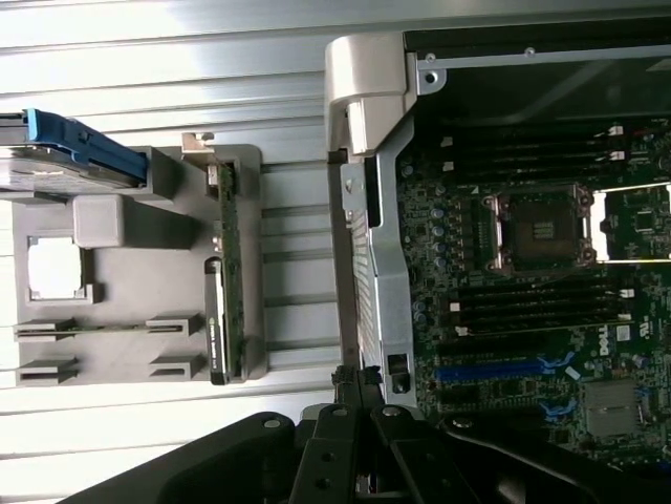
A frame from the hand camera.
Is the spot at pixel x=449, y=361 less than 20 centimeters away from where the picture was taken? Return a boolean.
false

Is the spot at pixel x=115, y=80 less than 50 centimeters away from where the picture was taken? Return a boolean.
true

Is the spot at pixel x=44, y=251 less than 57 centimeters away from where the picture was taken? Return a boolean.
true

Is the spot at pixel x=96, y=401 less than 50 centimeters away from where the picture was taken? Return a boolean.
true

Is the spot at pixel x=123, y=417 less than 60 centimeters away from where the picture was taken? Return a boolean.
true

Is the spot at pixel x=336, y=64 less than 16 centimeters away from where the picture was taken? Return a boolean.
false

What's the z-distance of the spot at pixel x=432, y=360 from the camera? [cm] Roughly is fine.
36 centimeters

